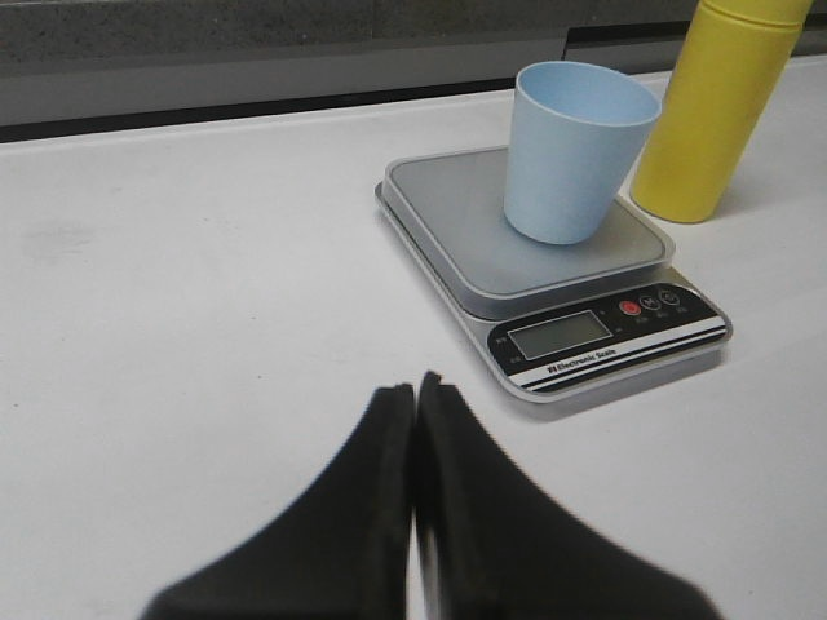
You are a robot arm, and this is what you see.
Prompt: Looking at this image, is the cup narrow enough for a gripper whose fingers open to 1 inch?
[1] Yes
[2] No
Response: [2]

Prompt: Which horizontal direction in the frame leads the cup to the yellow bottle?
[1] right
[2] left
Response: [1]

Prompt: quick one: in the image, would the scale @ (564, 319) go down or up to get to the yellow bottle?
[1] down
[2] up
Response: [2]

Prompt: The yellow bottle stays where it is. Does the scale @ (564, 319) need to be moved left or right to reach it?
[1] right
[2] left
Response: [1]

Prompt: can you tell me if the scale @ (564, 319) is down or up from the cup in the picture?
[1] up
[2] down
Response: [2]

